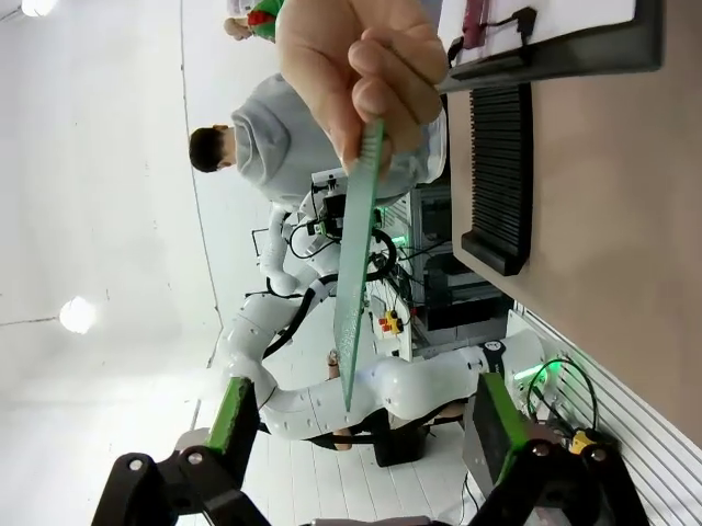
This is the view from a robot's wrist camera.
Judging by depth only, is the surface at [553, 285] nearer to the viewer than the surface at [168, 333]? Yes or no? Yes
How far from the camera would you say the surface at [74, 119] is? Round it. Roughly 391 cm
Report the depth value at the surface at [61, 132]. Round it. Roughly 391 cm
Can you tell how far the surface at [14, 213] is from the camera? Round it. Roughly 403 cm
